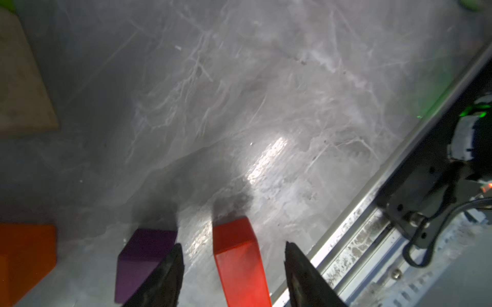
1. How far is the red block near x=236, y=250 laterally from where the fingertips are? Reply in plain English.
Estimate: 0.2 centimetres left.
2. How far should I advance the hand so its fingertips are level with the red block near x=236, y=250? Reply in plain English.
0.9 centimetres in the pointing direction.
